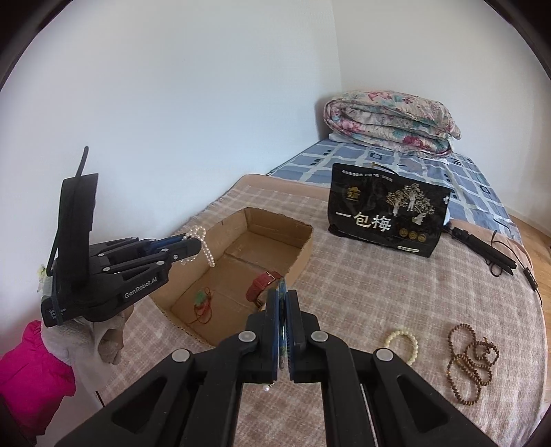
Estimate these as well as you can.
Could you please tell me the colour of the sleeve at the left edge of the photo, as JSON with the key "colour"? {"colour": "pink"}
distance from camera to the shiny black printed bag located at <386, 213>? 0.363 m
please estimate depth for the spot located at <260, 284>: 0.284 m
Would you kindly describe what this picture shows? The picture shows a bed with an open box, a black printed bag, beaded strings and a folded quilt on it, while a black gripper holds a string of pale beads over the box and another gripper's jaws reach in from the bottom.
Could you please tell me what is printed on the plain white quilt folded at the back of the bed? The folded quilt at the back isn't plain white; it has a colourful floral pattern.
